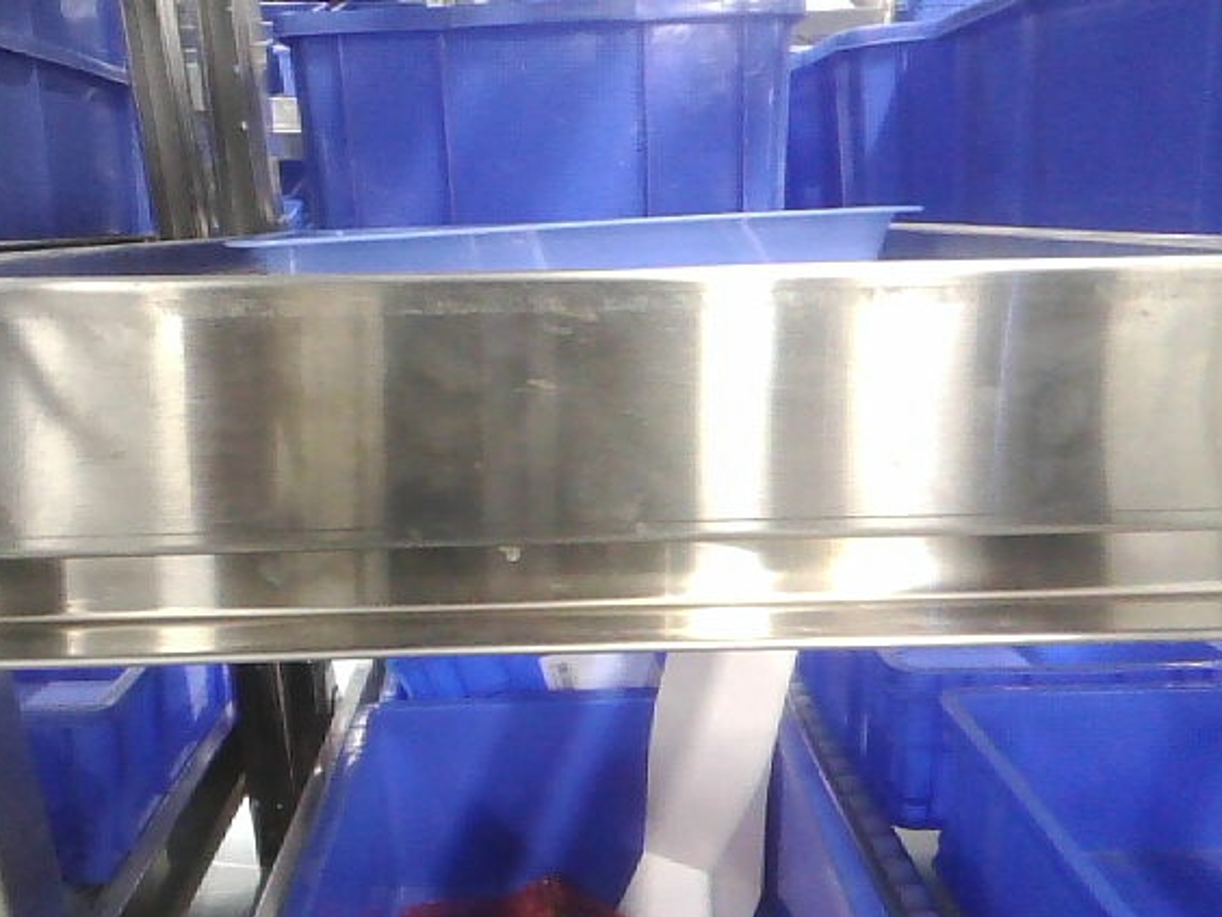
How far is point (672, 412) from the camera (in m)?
0.27
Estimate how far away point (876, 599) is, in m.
0.31
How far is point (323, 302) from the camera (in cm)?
25.7
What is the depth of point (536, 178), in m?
0.74
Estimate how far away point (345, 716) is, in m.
1.21
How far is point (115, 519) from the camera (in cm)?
26.9
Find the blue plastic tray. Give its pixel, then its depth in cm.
(815, 230), 50.1 cm
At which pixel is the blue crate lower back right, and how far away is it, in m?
(889, 699), 0.994 m
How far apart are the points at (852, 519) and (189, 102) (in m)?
0.89
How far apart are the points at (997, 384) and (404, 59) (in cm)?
57.2
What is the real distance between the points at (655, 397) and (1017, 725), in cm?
77.9
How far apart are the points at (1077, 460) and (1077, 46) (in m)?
0.47
